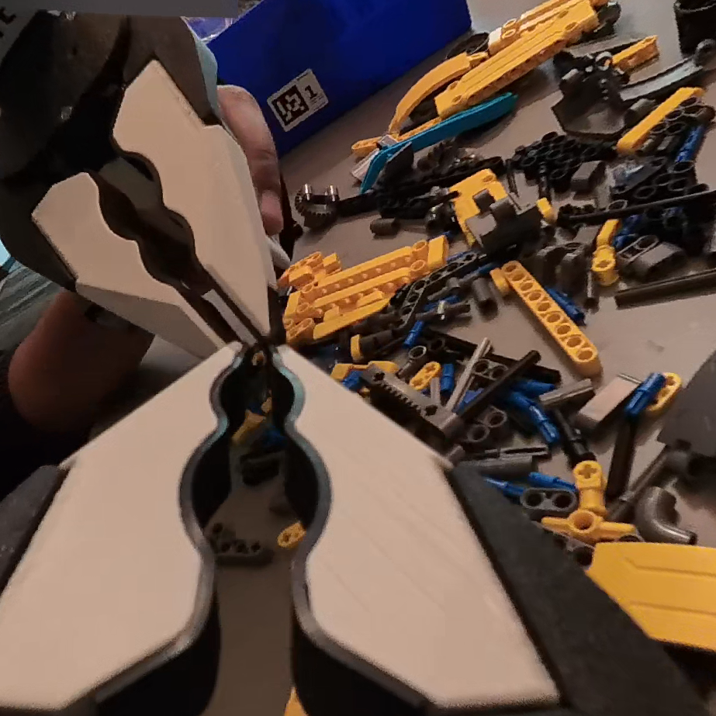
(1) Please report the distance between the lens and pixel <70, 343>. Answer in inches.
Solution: approx. 13.5 inches
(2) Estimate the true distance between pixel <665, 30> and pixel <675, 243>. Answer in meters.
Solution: approx. 0.180 meters
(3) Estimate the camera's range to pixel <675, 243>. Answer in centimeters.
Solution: approx. 24.5 centimeters
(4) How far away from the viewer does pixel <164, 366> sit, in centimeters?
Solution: approx. 37.5 centimeters
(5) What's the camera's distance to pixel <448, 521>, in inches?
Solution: approx. 3.4 inches
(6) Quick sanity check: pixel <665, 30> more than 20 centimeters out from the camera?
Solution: yes
